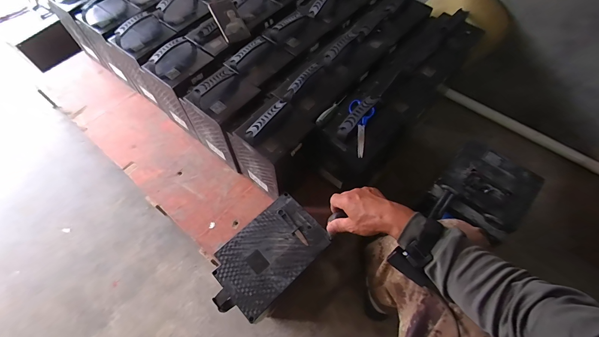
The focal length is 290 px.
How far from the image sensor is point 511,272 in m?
0.40

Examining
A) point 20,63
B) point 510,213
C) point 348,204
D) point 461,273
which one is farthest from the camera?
point 20,63

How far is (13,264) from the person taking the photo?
917mm

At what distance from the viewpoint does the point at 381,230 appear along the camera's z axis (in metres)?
0.49

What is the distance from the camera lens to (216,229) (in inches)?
34.12

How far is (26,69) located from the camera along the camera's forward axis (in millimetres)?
1443

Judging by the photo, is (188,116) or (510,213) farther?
(188,116)

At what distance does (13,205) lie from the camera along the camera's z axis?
1.01m

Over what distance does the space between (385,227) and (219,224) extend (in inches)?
21.81

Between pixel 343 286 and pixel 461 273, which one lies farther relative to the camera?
pixel 343 286

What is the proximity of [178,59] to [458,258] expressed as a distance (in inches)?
32.49

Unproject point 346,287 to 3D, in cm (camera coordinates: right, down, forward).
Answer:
(14.0, 35.5, 87.3)

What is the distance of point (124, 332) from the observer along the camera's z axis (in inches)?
32.81

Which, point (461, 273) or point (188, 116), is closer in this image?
point (461, 273)

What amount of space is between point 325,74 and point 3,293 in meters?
1.15

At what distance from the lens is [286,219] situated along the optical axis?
726 mm

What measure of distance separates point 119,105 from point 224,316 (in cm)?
82.5

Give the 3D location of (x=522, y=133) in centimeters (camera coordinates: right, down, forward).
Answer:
(85.8, -13.6, 112.6)

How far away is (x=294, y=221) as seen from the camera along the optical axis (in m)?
0.72

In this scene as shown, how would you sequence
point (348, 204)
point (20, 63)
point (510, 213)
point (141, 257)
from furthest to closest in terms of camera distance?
point (20, 63), point (141, 257), point (510, 213), point (348, 204)

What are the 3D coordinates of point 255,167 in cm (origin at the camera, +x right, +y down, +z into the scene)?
(-11.8, -0.3, 79.0)

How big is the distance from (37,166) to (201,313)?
2.725ft

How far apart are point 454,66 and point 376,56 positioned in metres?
0.31
